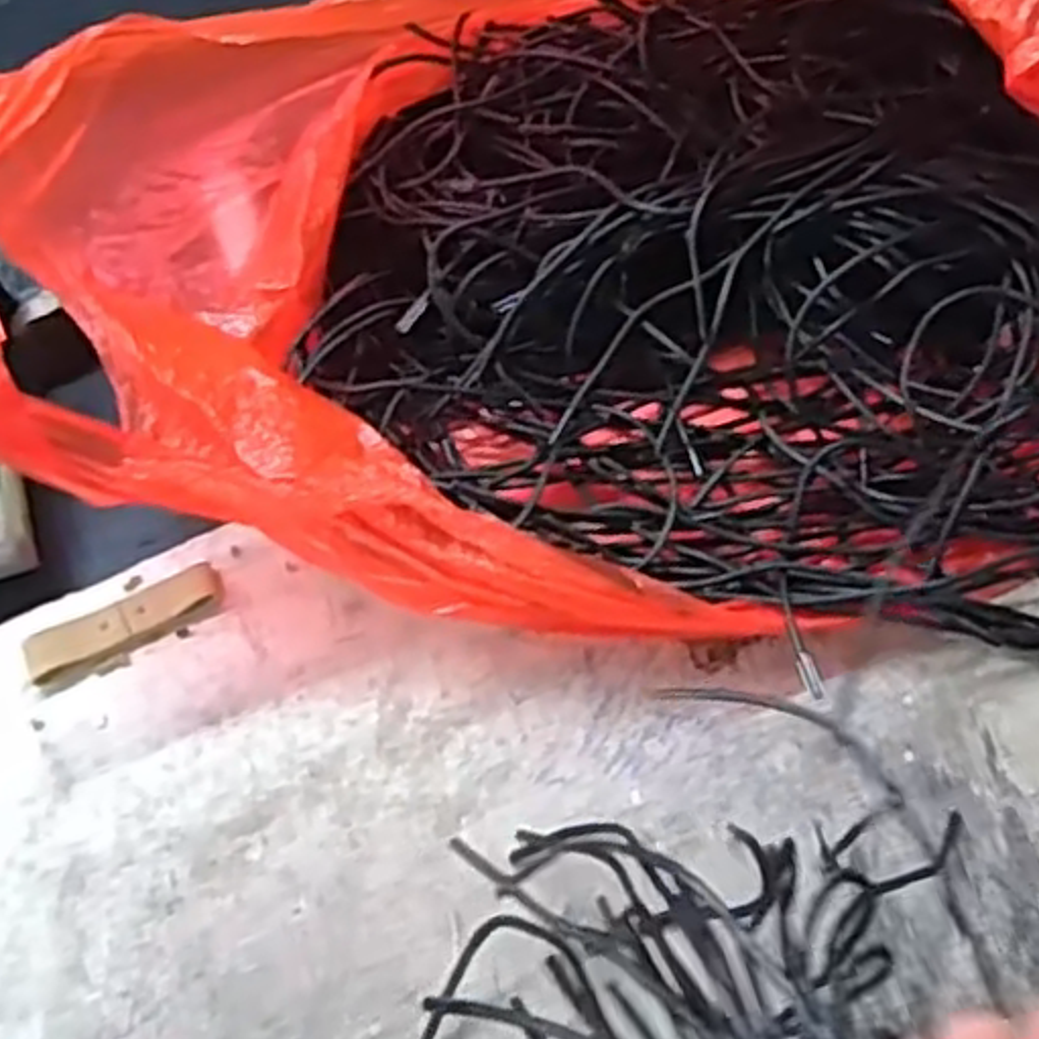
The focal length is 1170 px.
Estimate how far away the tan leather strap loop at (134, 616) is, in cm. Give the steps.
Edge pixels: (26, 669), (222, 583)
Real size ≈ 6.9 cm
Size in pixels = √((222 − 26)² + (669 − 583)²) = 214 px
Distance = focal length × real size ÷ size in pixels = 1170 × 6.9 ÷ 214 = 37.7 cm
